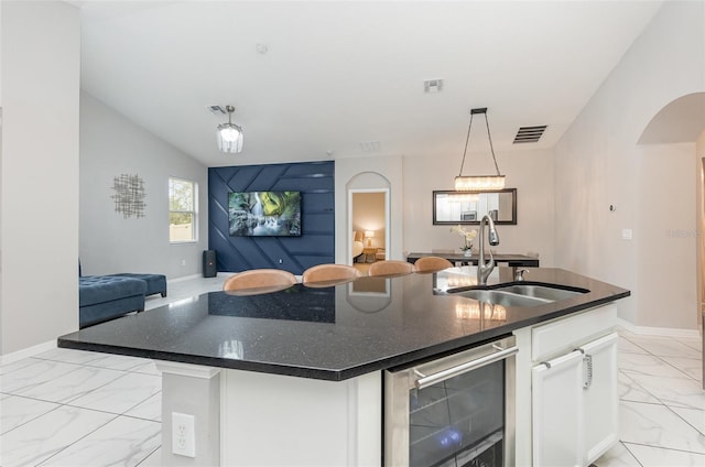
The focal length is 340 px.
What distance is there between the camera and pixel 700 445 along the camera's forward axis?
1.68 metres

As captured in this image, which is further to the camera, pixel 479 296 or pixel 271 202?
pixel 271 202

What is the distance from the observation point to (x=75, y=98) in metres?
3.21

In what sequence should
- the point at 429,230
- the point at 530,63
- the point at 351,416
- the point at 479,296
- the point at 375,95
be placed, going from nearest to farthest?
the point at 351,416
the point at 479,296
the point at 530,63
the point at 375,95
the point at 429,230

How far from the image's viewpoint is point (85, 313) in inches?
140

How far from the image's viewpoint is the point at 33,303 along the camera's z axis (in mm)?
2877

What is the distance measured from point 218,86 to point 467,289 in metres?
4.52

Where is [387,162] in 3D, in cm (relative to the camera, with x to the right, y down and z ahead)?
(71, -146, 689)

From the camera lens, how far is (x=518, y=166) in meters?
6.46

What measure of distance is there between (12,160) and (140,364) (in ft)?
6.44

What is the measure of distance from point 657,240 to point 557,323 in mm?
3263

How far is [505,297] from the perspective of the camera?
1823 mm

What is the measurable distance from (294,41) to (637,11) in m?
3.41

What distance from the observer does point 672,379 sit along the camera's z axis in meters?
2.42

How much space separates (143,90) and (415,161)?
4820mm

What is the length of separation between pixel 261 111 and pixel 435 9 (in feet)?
10.1

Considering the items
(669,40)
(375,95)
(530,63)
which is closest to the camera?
(669,40)

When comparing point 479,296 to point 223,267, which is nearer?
point 479,296

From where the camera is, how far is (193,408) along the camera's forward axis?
0.85 metres

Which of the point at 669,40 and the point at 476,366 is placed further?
the point at 669,40

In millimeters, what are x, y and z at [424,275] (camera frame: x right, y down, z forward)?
(471, 277, 2189)

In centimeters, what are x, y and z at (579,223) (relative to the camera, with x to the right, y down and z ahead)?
(338, -16, 498)

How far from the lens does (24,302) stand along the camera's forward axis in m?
2.82
